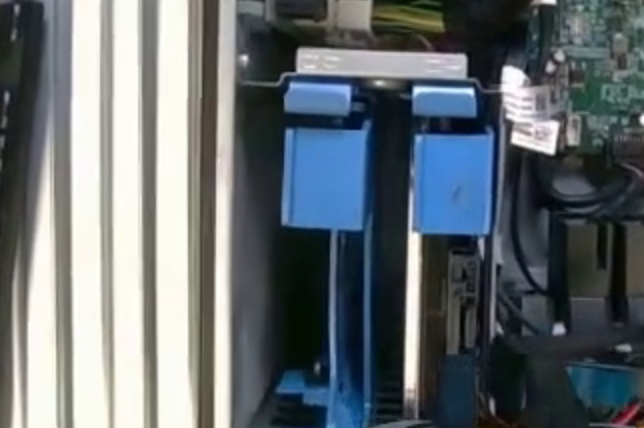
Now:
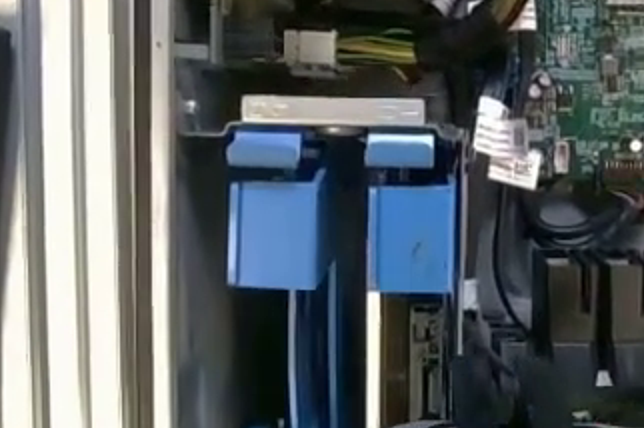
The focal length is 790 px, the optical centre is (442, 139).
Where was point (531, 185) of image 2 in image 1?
[550, 151]
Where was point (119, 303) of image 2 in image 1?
[142, 268]
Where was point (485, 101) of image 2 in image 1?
[507, 70]
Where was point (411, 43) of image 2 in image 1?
[439, 13]
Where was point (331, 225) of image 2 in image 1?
[373, 173]
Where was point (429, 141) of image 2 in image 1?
[470, 92]
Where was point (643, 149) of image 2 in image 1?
out of view
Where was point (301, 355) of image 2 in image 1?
[340, 298]
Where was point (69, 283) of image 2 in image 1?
[94, 248]
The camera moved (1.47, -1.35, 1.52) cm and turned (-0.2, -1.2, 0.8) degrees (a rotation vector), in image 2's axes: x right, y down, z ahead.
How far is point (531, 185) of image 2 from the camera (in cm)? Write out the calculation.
Same point in image 1: (550, 151)
Lens distortion: small
Corrected for the turn = (550, 151) rotated by (0.2, 1.2, -0.8) degrees = (567, 147)
Parallax in y = 147 - 185 = -38 px
Pixels from centre = 147 - 139 = 8 px
Depth = (focal length * move down - pixels from centre * move ahead) / parallax = (790 * (-1.35) - 8 * 1.52) / (-38) = (-1066.5 - 12.16) / (-38) = -1078.66 / (-38) = 28.4 cm
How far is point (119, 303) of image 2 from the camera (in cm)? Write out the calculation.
Same point in image 1: (142, 268)
Lens distortion: small
Corrected for the turn = (142, 268) rotated by (0.2, 1.2, -0.8) degrees = (163, 268)
Parallax in x = 163 - 119 = 44 px
Pixels from centre = 163 - 442 = -279 px
Depth = (focal length * move right - pixels from centre * move ahead) / parallax = (790 * 1.47 - (-279) * 1.52) / 44 = (1161.3 - (-424.08)) / 44 = 1585.38 / 44 = 36.0 cm
